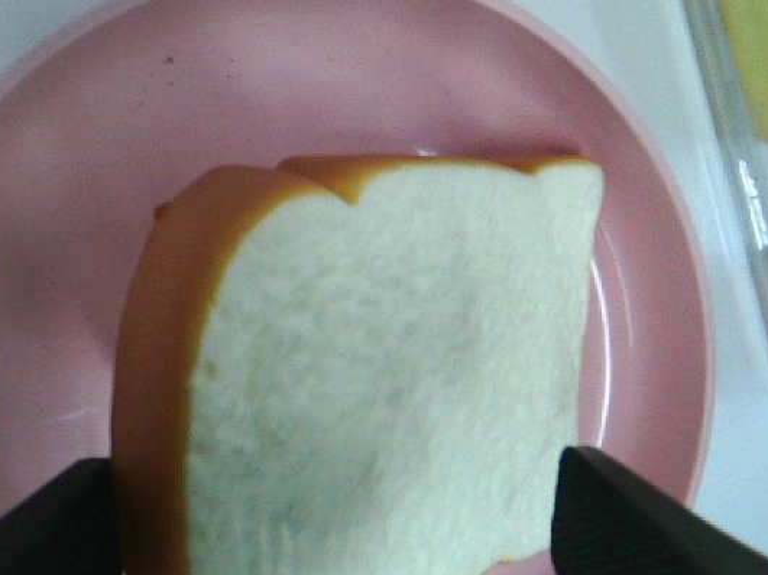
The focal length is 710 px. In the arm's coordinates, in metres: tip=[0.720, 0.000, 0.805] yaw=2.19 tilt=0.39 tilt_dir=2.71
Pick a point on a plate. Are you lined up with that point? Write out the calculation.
Plate: pixel (6, 278)
Where the gripper would land: (239, 393)
Gap right in the image ≈ -0.053 m
Gap up in the image ≈ 0.031 m
Image right, in the arm's axes = (cos(yaw), sin(yaw)) = (cos(2.19), sin(2.19)) = (-0.580, 0.814)
Image up, in the arm's axes = (-sin(yaw), cos(yaw)) = (-0.814, -0.580)
Move = gap right · image right + gap up · image up = -0.053 · (-0.580, 0.814) + 0.031 · (-0.814, -0.580) = (0.006, -0.061) m
New position = tip + move = (0.720, 0.000) + (0.006, -0.061) = (0.726, -0.061) m
Length of the move = √(0.006² + (-0.061)²) = 0.061 m
Lined up (within 0.02 m)? 0.061 ≥ 0.02, so no
